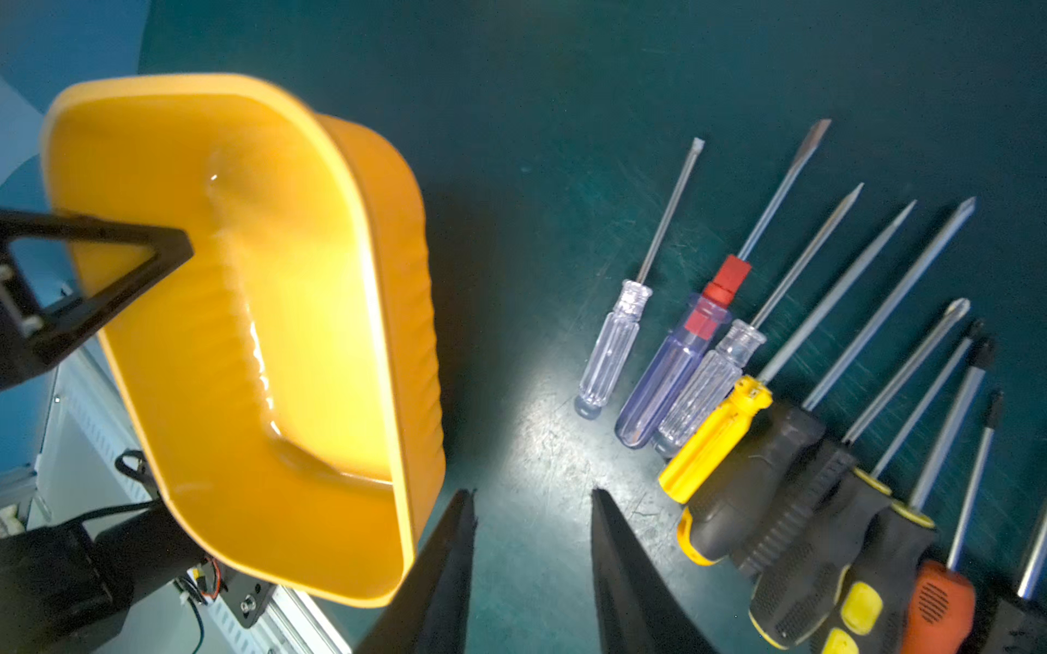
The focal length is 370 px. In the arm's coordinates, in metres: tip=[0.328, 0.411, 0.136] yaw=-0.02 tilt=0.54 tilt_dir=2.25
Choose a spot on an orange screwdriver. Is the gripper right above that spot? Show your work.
Orange screwdriver: at (939, 623)
Spot straight below the gripper: (598, 405)
Error right in the image ≈ 0.141 m
Error up in the image ≈ -0.068 m
Image right, in the arm's axes = (cos(yaw), sin(yaw)) = (cos(-0.02), sin(-0.02)) = (1.000, -0.020)
Image up, in the arm's axes = (-sin(yaw), cos(yaw)) = (0.020, 1.000)
Move = error right × image right + error up × image up = 0.141 × (1.000, -0.020) + (-0.068) × (0.020, 1.000) = (0.140, -0.071) m
Goal = tip + move = (0.328, 0.411) + (0.140, -0.071) = (0.468, 0.340) m
Distance to move = √(0.140² + (-0.071)²) = 0.157 m
Lined up (within 0.02 m)? 0.157 ≥ 0.02, so no
